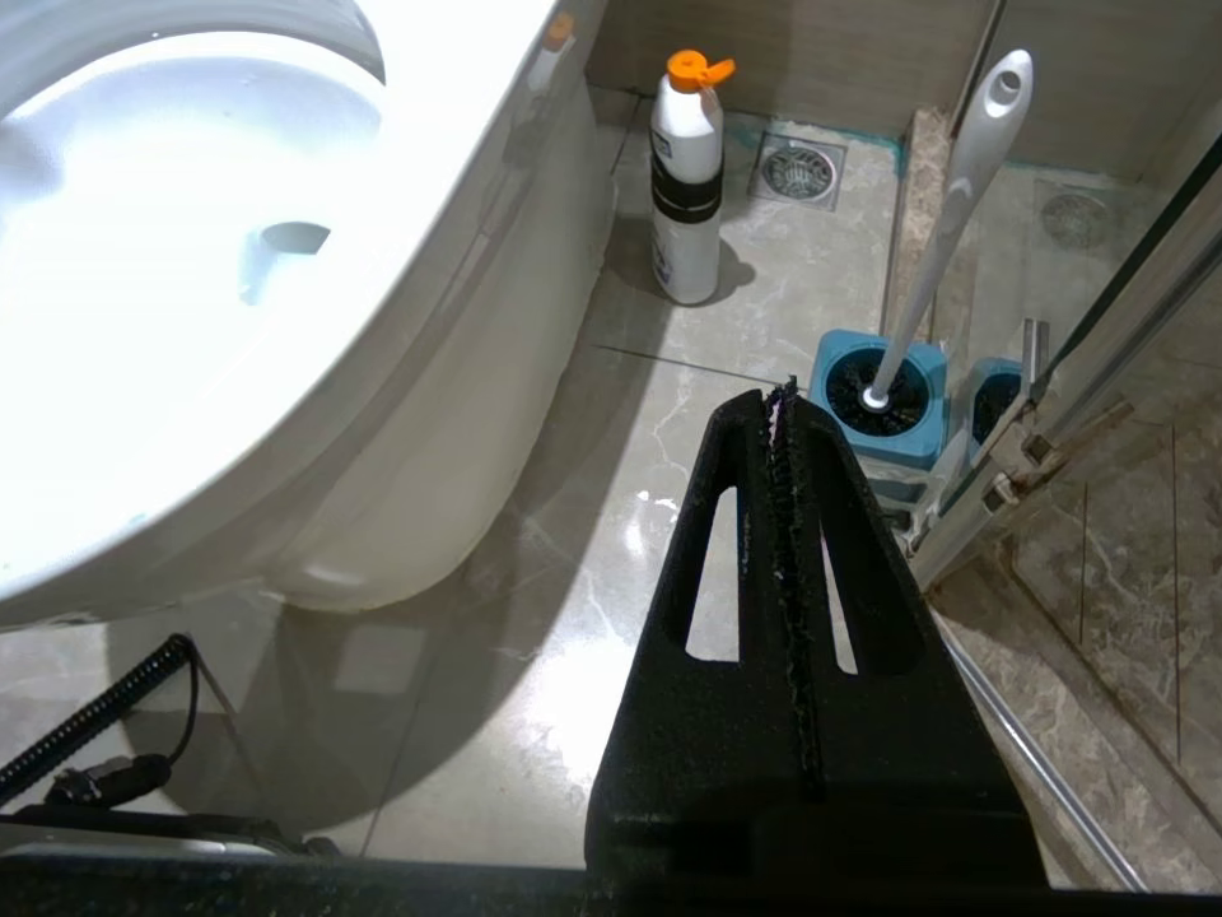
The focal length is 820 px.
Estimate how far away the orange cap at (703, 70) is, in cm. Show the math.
Actual span ≈ 5.0 cm
Edge pixels: (667, 70), (733, 70)
Span in pixels = 733 − 667 = 66 px
Distance = focal length × actual span / span in pixels = 820 × 5.0 / 66 = 62.1 cm
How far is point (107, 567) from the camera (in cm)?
32.2
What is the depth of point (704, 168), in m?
0.639
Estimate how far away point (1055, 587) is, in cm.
64.9
